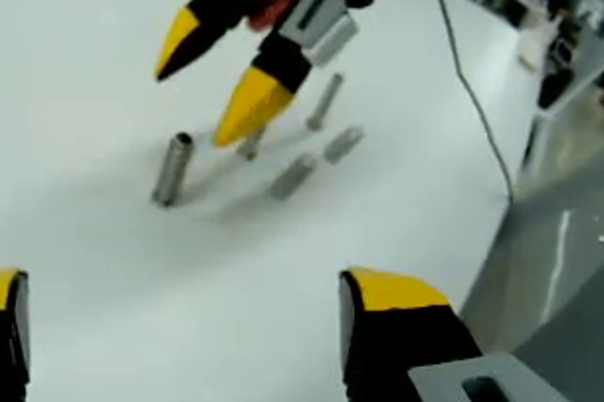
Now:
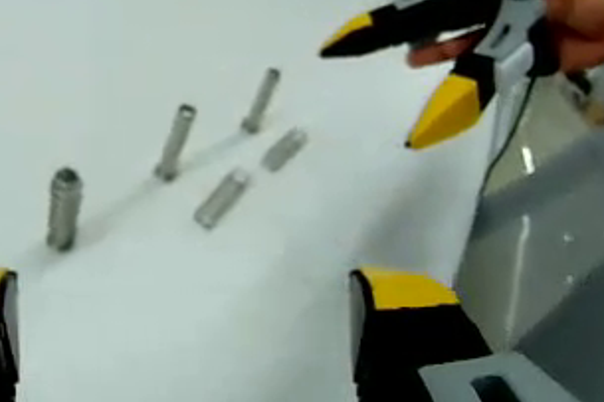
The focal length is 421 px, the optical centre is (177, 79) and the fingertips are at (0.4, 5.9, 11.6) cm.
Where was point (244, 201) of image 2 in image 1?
[309, 181]
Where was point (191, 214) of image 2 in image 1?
[266, 188]
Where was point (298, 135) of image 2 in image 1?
[355, 132]
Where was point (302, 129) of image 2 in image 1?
[358, 127]
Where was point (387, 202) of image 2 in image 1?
[427, 196]
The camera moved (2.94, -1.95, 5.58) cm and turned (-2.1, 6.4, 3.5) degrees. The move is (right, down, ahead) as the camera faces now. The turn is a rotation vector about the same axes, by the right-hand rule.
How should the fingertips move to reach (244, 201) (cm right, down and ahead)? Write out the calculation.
Same point in image 1: (309, 181)
Lens distortion: small
Corrected for the turn = (309, 181) rotated by (2.1, -6.4, -3.5) degrees = (263, 156)
Disparity in y = 156 − 201 = -45 px
Pixels from centre = 156 − 79 = 77 px
Depth = (focal length × move down − pixels from centre × move ahead) / disparity = (421 × (-1.95) − 77 × 5.58) / (-45) = (-820.95 − 429.66) / (-45) = -1250.61 / (-45) = 27.8 cm
Right of the camera ≈ 4.6 cm
Down from the camera ≈ 8.4 cm
From the fingertips = (right, down, depth) − fingertips = (4.6, 8.4, 27.8) − (0.4, 5.9, 11.6) = (4.2, 2.5, 16.2) cm
Between the fingers? no
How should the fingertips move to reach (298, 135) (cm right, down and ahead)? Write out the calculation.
Same point in image 1: (355, 132)
Lens distortion: noticeable, but triangulation still works here
Corrected for the turn = (355, 132) rotated by (2.1, -6.4, -3.5) degrees = (304, 106)
Disparity in y = 106 − 135 = -29 px
Pixels from centre = 106 − 79 = 27 px
Depth = (focal length × move down − pixels from centre × move ahead) / disparity = (421 × (-1.95) − 27 × 5.58) / (-29) = (-820.95 − 150.66) / (-29) = -971.61 / (-29) = 33.5 cm
Right of the camera ≈ 10.0 cm
Down from the camera ≈ 4.6 cm
From the fingertips = (right, down, depth) − fingertips = (10.0, 4.6, 33.5) − (0.4, 5.9, 11.6) = (9.6, -1.3, 21.9) cm
Between the fingers? no
